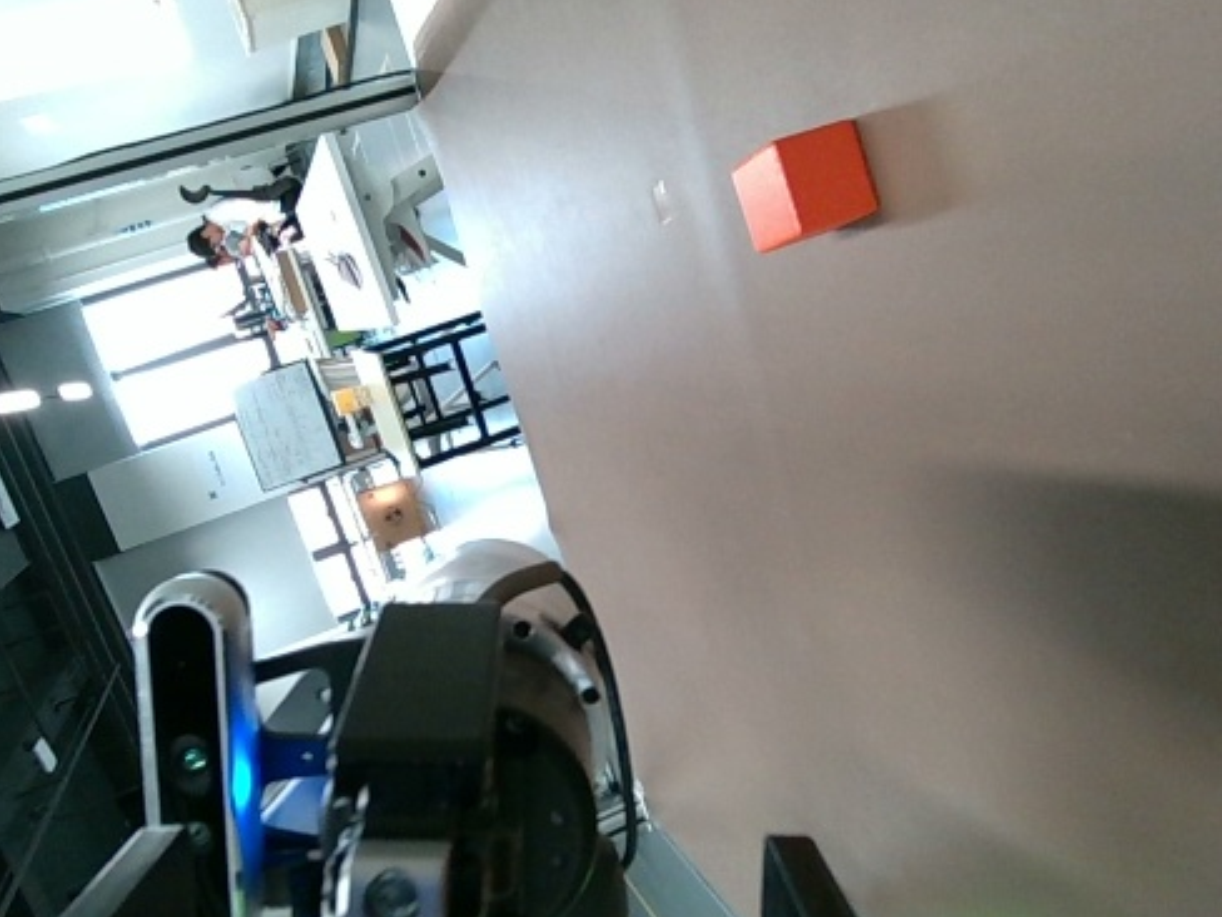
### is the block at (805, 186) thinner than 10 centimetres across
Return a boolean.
True

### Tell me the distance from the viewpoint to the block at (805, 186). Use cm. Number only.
47.6

